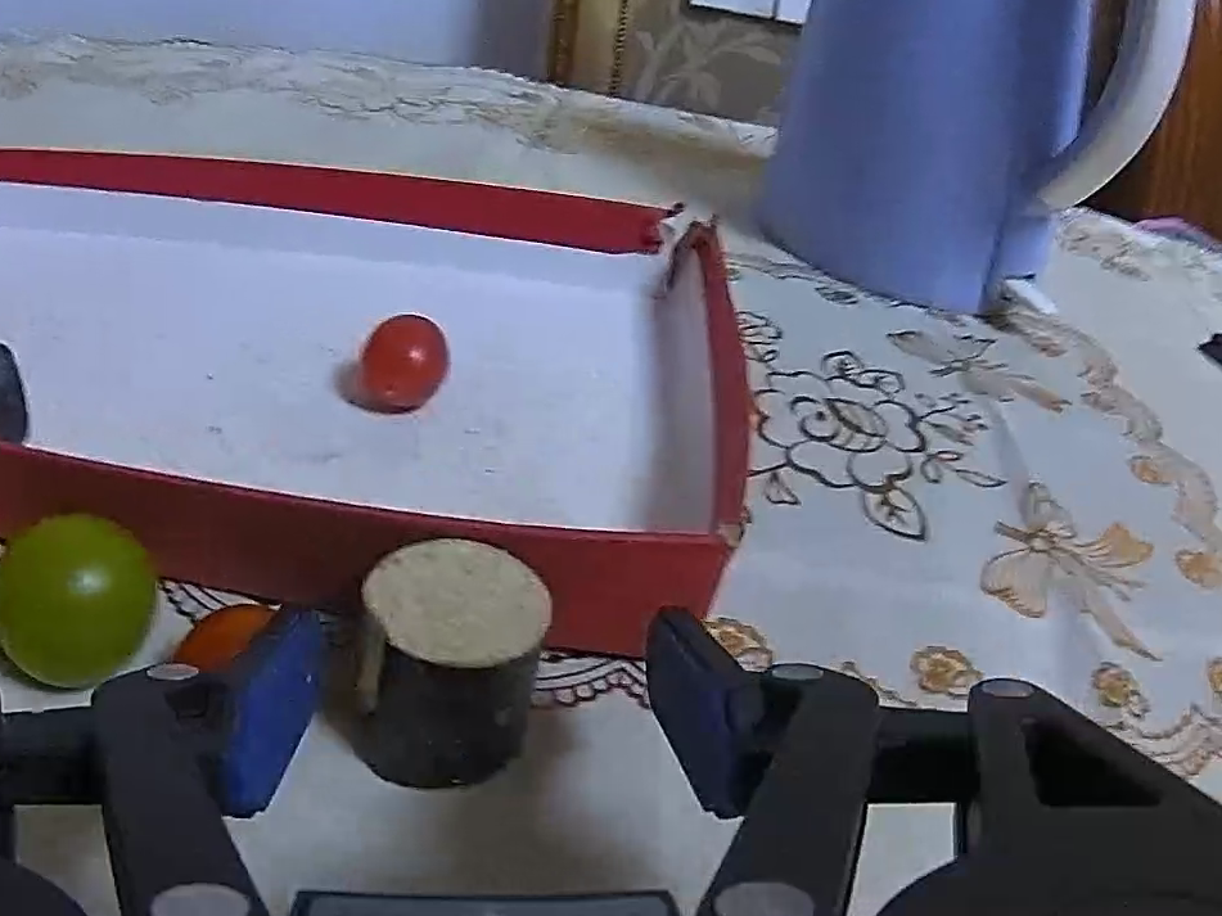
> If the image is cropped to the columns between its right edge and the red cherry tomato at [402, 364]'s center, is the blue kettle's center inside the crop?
yes
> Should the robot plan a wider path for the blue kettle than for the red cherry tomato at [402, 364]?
yes
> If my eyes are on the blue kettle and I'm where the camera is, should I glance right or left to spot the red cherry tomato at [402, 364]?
left
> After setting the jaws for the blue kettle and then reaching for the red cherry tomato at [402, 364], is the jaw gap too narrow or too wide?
too wide
